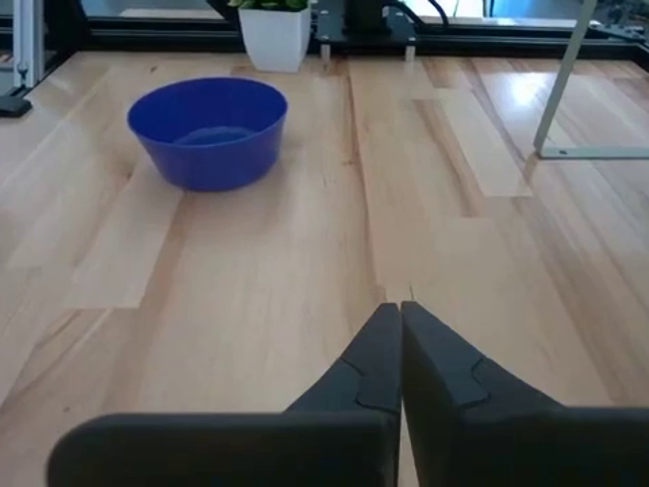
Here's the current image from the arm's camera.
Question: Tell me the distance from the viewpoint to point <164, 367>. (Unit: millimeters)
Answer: 230

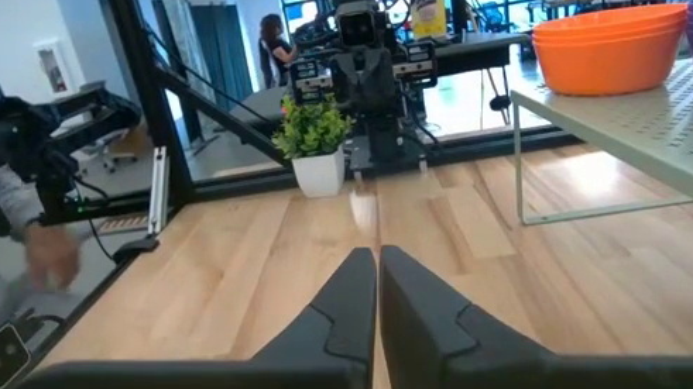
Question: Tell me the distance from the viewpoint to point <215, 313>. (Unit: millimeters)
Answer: 458

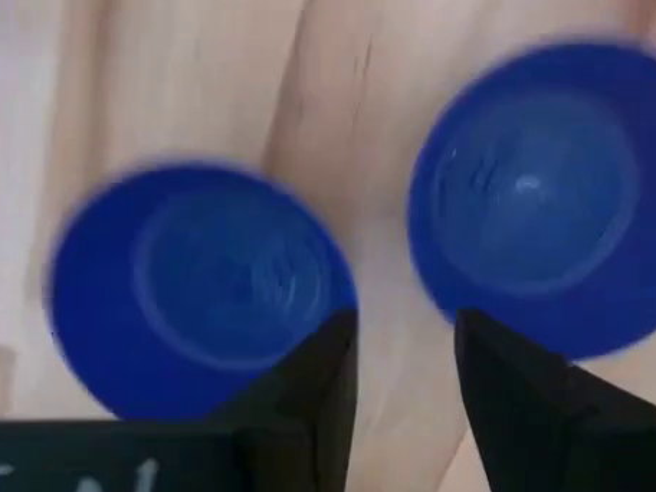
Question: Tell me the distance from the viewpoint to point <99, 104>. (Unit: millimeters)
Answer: 203

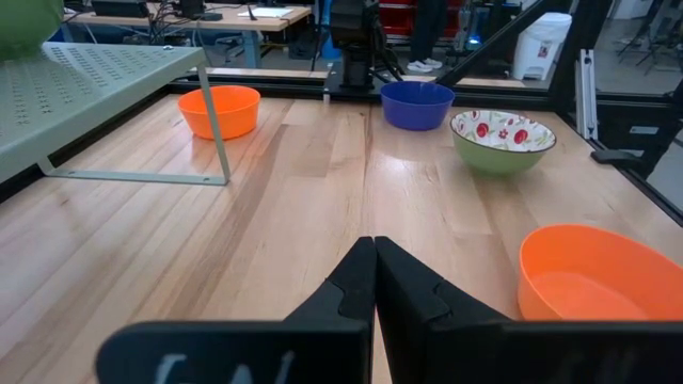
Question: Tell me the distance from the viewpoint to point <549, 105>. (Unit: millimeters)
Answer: 616

